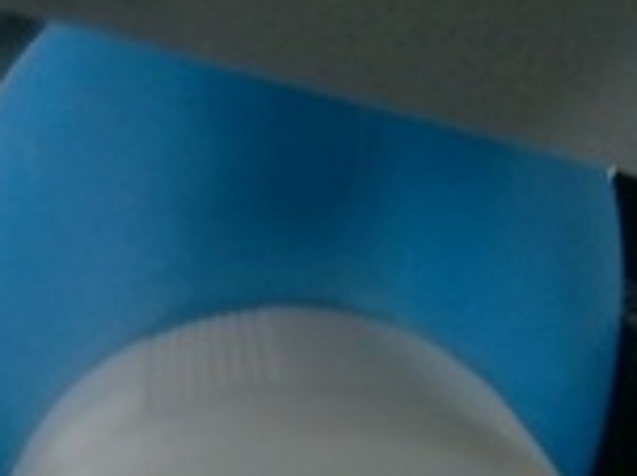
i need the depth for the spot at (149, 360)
2.6 in.
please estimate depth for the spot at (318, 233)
2.9 in.
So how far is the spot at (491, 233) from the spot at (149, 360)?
1.2 in.
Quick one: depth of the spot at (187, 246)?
2.8 in.
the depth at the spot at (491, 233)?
3.1 in.
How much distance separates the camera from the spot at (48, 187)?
2.9 in.
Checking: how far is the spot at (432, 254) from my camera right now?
3.0 in.
